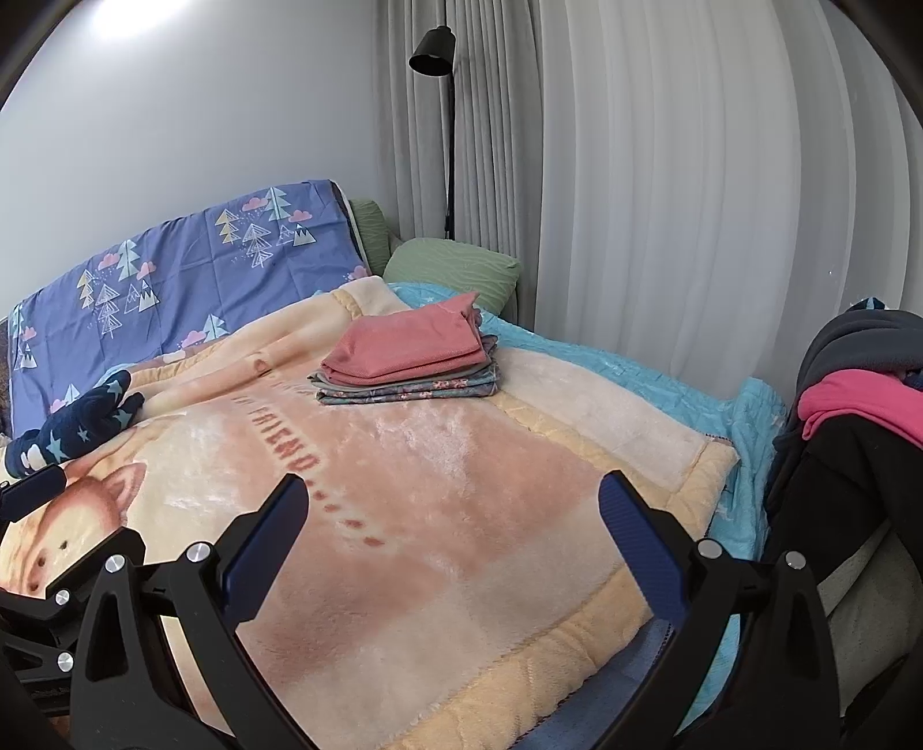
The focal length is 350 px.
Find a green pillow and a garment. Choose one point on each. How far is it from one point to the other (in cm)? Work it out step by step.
Green pillow: pixel (460, 266), depth: about 91.3 cm
Garment: pixel (434, 340), depth: about 39.6 cm
Offset across the image: about 24.5 cm
Depth offset = 91.3 - 39.6 = 51.7 cm
Distance = sqrt(offset across the image^2 + depth offset^2) = sqrt(24.5^2 + 51.7^2) = 57.2 cm
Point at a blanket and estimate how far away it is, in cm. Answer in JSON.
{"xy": [453, 584], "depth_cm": 19.0}
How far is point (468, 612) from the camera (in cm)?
17.4
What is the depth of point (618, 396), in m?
0.35
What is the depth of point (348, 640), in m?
0.16
